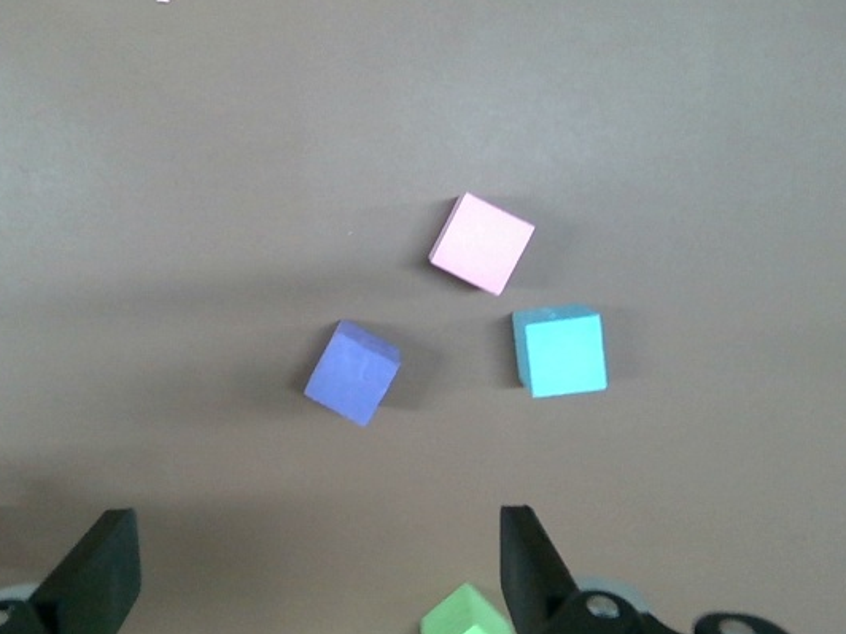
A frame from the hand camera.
Measuring horizontal pixel position from the image's left edge, is the light blue block located at (557, 340) nearer to that edge than the purple block located at (360, 364)? no
Which way in the image would the light blue block located at (557, 340) need to slide to cover the purple block located at (360, 364), left or right? left
